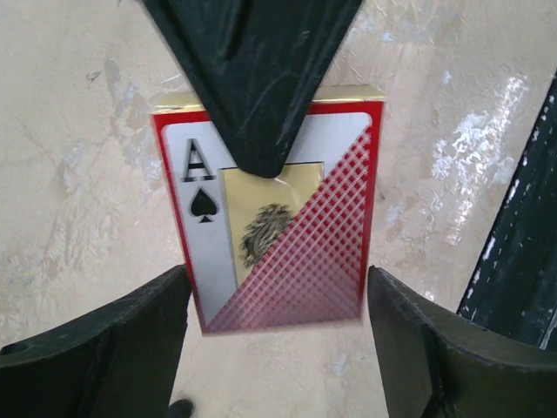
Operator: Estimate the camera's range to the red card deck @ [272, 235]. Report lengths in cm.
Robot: approx. 12.6 cm
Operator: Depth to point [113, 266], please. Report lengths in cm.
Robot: approx. 33.2 cm
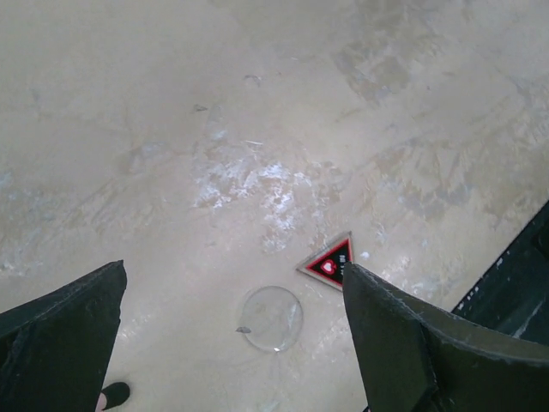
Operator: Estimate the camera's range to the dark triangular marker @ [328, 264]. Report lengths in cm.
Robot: approx. 38.5 cm
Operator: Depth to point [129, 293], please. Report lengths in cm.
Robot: approx. 35.2 cm
